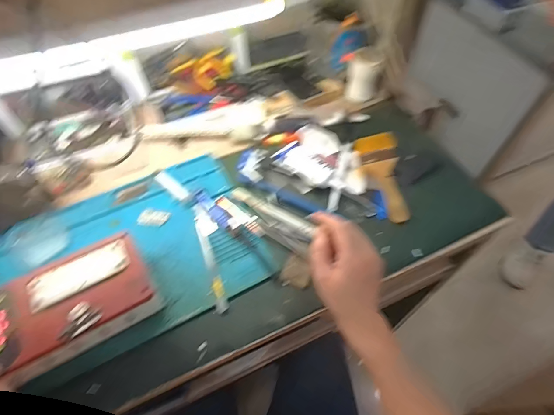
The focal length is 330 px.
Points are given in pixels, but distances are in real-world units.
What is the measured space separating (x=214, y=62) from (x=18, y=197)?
41.1 centimetres

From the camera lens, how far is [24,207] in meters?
0.498

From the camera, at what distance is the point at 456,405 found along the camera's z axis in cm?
107.2

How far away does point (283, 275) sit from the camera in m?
0.446

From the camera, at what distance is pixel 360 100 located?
2.119 feet

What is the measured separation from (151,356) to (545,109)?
124.1cm

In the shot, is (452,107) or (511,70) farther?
(452,107)

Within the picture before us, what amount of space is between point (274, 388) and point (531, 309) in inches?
40.68

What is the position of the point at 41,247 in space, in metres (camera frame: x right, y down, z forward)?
(-0.326, 0.055, 0.479)

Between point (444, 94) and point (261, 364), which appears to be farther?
point (444, 94)

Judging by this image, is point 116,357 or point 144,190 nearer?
point 116,357

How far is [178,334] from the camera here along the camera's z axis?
0.411 metres

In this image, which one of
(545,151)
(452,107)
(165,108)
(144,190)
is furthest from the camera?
(545,151)

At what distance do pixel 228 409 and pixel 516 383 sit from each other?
94.9cm

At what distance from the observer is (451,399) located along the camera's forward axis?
108.5cm

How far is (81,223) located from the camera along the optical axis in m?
0.502

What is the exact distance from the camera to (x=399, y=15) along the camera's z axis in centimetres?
51.1

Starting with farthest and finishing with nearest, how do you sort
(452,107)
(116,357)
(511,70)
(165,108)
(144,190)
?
(452,107), (511,70), (165,108), (144,190), (116,357)

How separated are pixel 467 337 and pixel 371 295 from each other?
0.994 metres

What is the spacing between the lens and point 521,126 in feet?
3.446

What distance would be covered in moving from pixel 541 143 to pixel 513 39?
2.653ft

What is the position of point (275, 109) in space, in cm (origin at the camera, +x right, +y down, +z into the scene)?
(-0.2, -17.4, 59.3)

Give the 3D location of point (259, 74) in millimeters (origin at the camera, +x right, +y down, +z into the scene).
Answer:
(-35, -269, 679)
